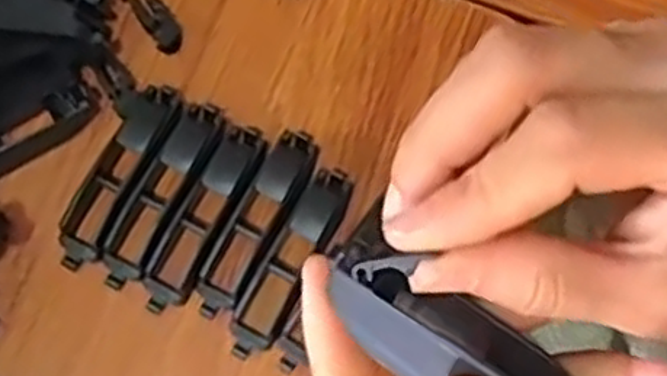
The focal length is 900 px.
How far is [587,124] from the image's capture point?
0.577 ft

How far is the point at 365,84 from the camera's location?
368 millimetres

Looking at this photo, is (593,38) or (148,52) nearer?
(593,38)

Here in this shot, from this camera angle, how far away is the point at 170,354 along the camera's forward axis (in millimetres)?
340

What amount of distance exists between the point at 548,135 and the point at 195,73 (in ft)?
0.716

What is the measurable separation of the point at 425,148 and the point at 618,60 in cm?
4.4

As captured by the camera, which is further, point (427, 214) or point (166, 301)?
point (166, 301)

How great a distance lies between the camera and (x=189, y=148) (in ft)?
1.140

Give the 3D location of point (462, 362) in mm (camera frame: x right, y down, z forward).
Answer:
(29, 38, 199)

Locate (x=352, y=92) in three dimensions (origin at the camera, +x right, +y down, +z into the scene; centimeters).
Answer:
(0.8, -3.9, 36.8)

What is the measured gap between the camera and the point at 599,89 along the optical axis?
7.24 inches

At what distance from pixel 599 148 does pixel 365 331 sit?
0.222ft

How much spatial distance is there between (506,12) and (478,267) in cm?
21.2

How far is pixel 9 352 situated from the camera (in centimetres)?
34.0

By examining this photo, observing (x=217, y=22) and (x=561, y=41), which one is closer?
(x=561, y=41)

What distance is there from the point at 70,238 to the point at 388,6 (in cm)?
16.0

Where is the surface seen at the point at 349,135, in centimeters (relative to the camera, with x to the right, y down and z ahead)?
(0.6, -2.1, 36.4)

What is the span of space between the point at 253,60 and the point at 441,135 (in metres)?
0.191

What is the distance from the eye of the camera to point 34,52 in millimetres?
345

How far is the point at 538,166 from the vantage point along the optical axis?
179 mm

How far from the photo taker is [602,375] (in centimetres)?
21.0
